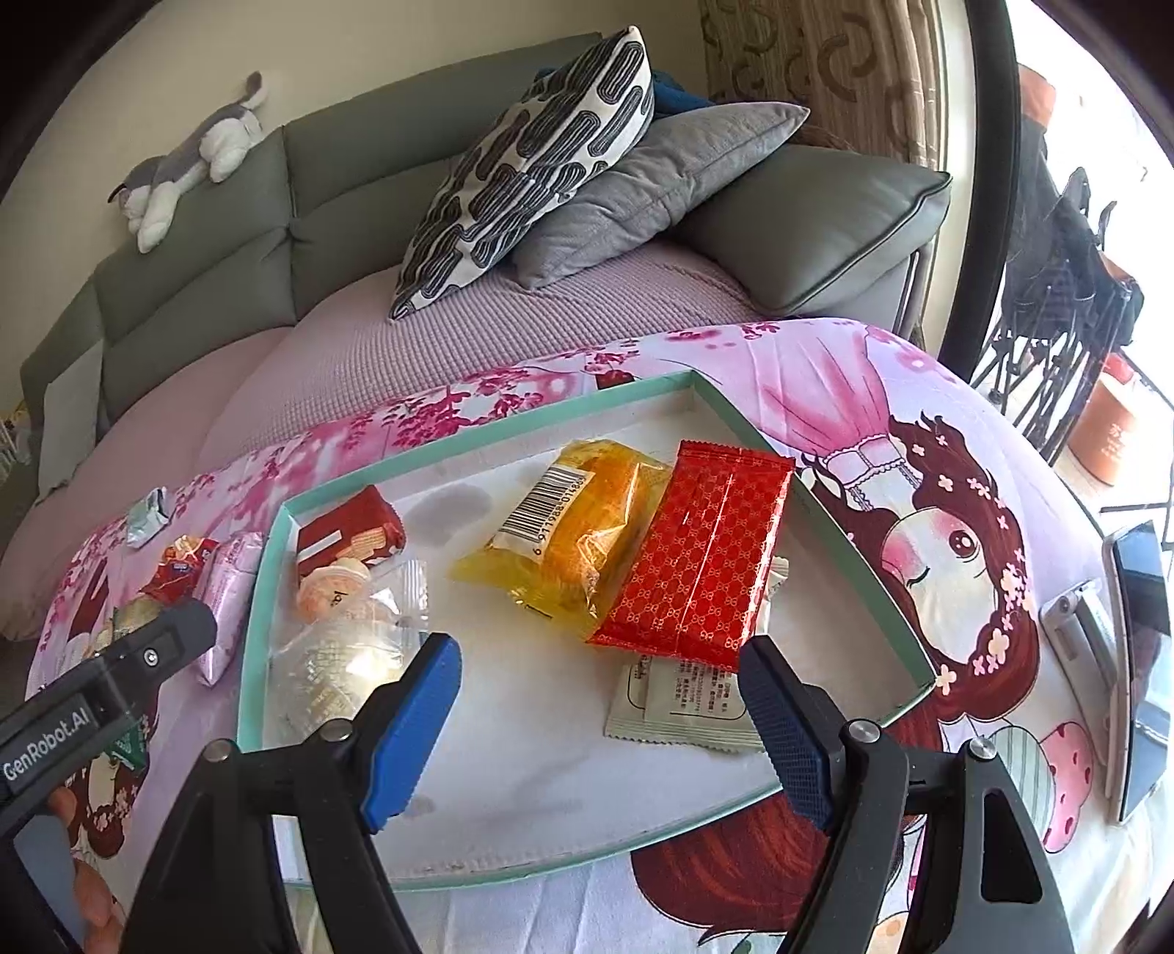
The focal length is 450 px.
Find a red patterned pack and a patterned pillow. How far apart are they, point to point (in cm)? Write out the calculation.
Red patterned pack: pixel (690, 597), depth ≈ 16.4 cm
Patterned pillow: pixel (503, 203), depth ≈ 37.4 cm
Gap across the image ≈ 37.5 cm
Depth gap = 37.4 - 16.4 = 21.0 cm
Straight-line distance = √(gap across the image² + depth gap²) = √(37.5² + 21.0²) = 43.0 cm
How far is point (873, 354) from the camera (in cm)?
31.9
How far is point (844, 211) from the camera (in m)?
0.34
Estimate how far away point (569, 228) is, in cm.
41.7
